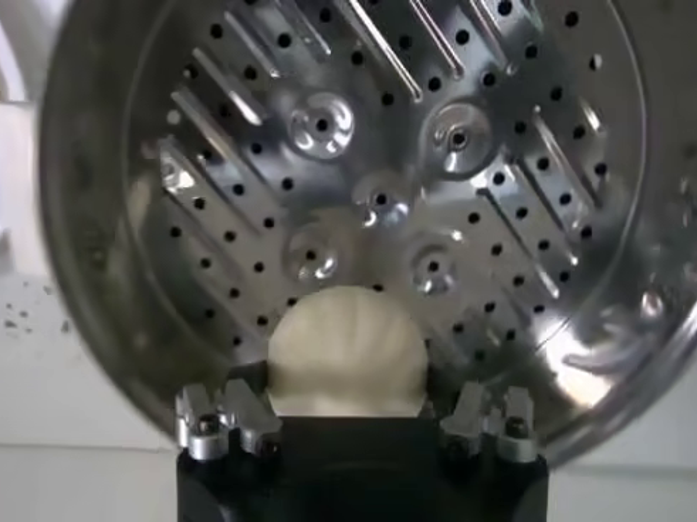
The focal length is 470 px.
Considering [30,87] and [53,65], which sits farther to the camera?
[30,87]

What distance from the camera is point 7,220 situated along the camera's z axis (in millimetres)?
210

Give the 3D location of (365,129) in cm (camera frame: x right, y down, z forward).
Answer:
(0.9, -6.9, 24.8)

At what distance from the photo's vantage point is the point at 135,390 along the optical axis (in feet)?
0.753

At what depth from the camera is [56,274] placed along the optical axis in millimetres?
203

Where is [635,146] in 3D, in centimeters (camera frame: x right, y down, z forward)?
(14.9, -5.9, 25.1)

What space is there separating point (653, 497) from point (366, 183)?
494 millimetres

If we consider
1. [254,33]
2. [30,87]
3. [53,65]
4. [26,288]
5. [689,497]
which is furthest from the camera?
[689,497]

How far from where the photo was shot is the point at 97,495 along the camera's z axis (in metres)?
0.442

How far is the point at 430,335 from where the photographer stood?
0.291 metres

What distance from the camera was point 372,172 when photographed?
10.05 inches

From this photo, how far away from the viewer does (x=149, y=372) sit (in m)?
0.244

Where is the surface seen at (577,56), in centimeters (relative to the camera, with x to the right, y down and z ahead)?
(11.1, -10.0, 23.5)

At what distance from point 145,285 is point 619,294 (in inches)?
10.32

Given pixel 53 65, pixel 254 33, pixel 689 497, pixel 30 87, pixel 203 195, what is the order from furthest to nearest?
1. pixel 689 497
2. pixel 30 87
3. pixel 203 195
4. pixel 254 33
5. pixel 53 65

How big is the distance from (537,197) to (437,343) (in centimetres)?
10.3

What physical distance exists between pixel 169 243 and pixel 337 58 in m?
0.135

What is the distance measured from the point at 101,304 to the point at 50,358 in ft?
0.950

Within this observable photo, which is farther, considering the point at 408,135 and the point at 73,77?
the point at 408,135

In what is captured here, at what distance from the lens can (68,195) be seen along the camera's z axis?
206 millimetres

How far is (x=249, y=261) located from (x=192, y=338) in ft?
0.191

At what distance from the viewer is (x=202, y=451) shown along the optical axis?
140 mm

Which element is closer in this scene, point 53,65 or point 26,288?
point 53,65
